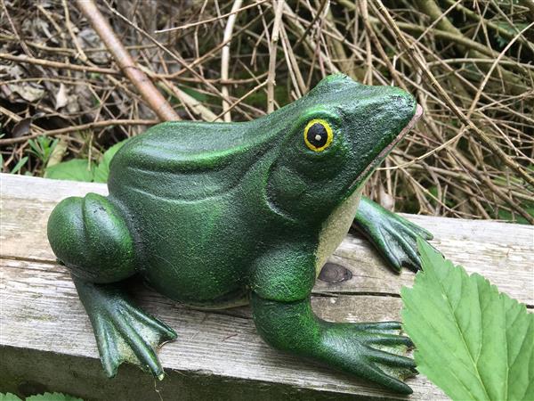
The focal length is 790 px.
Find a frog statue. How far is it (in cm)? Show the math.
Position in the image: (246, 226)
Opposite edges: (67, 266), (422, 229)
Size in the image = √((422 - 67)² + (266 - 229)²) = 357 px
Actual size ≈ 22.9 cm
Distance = focal length × actual size / size in the image = 790 × 22.9 / 357 = 50.7 cm
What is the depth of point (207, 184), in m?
0.51
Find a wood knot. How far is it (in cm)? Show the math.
Position in the image: (335, 274)
Opposite edges: (319, 273), (351, 274)
Size in the image = √((351 - 319)² + (274 - 273)²) = 32 px
Actual size ≈ 2.4 cm
Distance = focal length × actual size / size in the image = 790 × 2.4 / 32 = 59.2 cm
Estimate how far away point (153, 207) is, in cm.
51.9
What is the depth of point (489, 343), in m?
0.42
